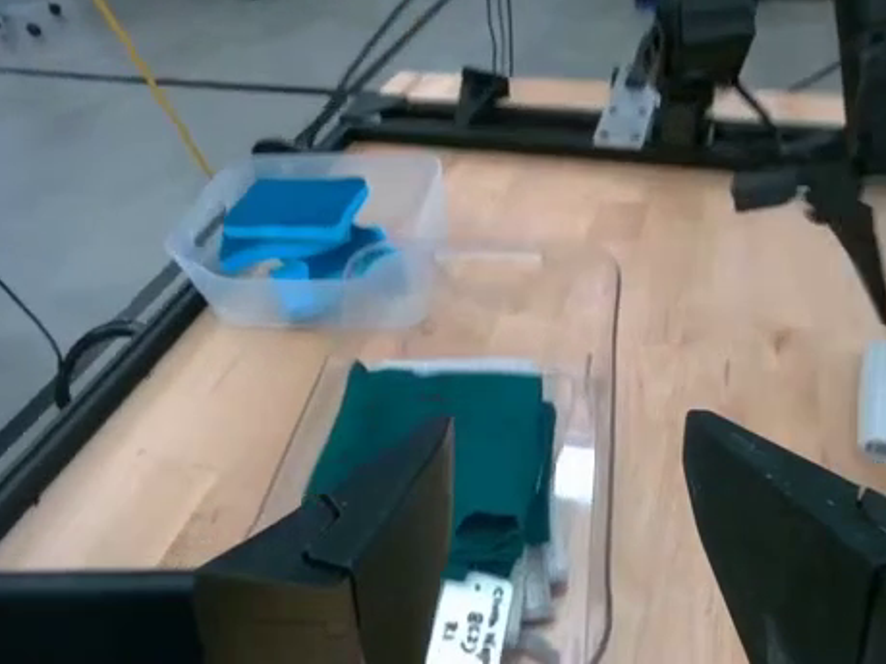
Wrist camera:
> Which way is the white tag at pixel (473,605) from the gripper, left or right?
Left.
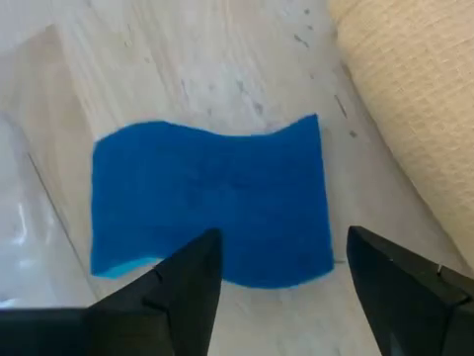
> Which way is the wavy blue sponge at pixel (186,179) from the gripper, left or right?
Left.
